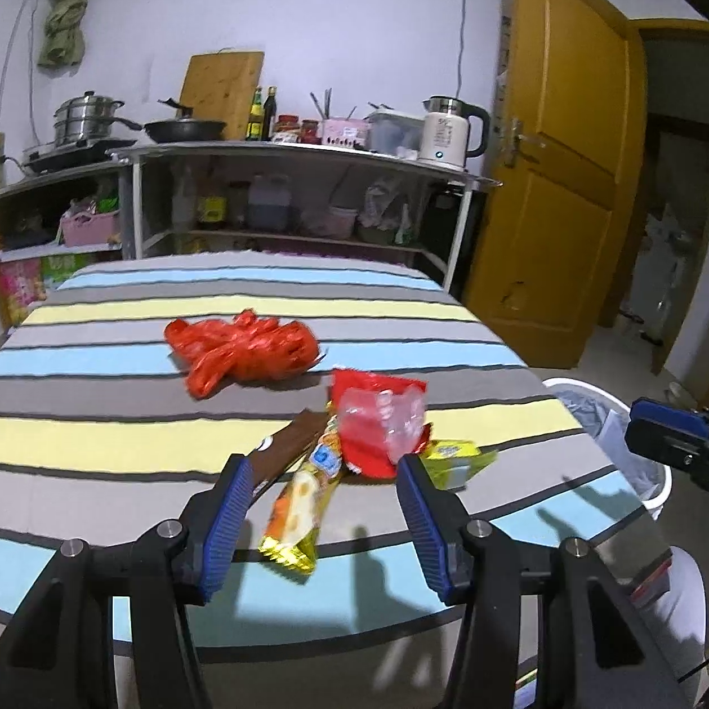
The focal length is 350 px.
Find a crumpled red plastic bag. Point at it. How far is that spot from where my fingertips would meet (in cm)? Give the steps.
Where the fingertips would meet: pixel (325, 459), depth ~ 13.1 cm
Crumpled red plastic bag: pixel (243, 352), depth ~ 23.8 cm
Forward = object depth - fingertip depth = 23.8 - 13.1 = 10.7 cm
Right of the fingertips ~ -5.8 cm
Down from the fingertips ~ -4.7 cm
Straight-line distance = sqrt(forward**2 + right**2 + down**2) = sqrt(10.7**2 + (-5.8)**2 + (-4.7)**2) = 13.0 cm
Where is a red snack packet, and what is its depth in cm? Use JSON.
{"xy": [375, 422], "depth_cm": 19.4}
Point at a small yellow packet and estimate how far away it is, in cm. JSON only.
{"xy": [454, 462], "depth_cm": 17.6}
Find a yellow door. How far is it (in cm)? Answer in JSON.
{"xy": [556, 203], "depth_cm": 96.2}
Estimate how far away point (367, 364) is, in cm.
30.6
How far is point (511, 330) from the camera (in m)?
1.26
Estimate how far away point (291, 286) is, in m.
0.43
